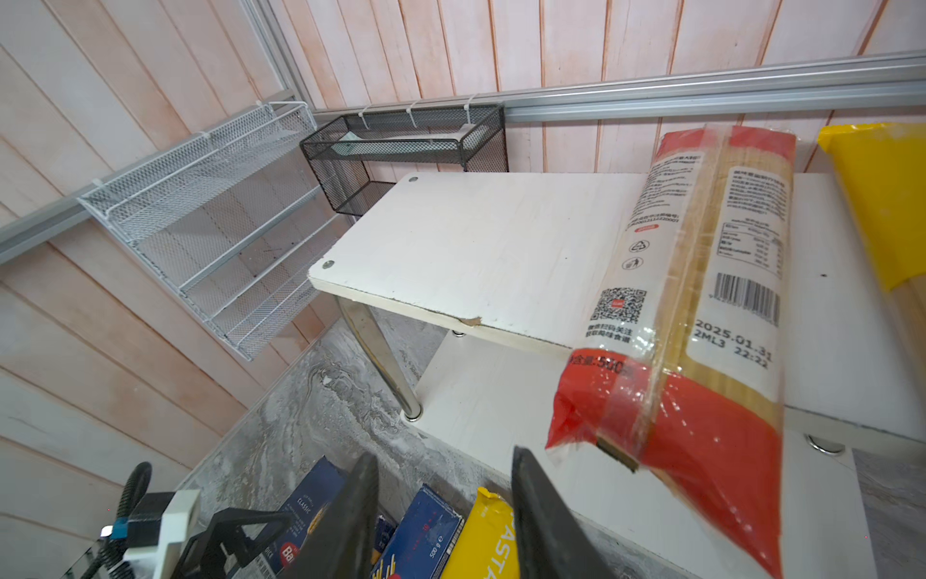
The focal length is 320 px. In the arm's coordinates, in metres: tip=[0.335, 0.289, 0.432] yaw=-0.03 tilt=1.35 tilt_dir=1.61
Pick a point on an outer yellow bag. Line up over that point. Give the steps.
Outer yellow bag: pixel (483, 558)
Going straight down, the gripper lands at: (479, 539)
Offset right in the image ≈ -0.047 m
Offset up in the image ≈ 0.058 m, ignoring height (the point only appears below the landing spot because of the viewpoint)
Image right, in the arm's axes = (cos(yaw), sin(yaw)) = (cos(-0.03), sin(-0.03)) = (1.000, -0.030)
Image up, in the arm's axes = (-sin(yaw), cos(yaw)) = (0.030, 1.000)
Move = offset right × image right + offset up × image up = -0.047 × (1.000, -0.030) + 0.058 × (0.030, 1.000) = (-0.045, 0.059) m
New position = tip + move = (0.335, 0.289) + (-0.045, 0.059) = (0.290, 0.348) m
Distance to move = √((-0.045)² + 0.059²) = 0.074 m
Lined up already (within 0.02 m)? 0.074 ≥ 0.02, so no
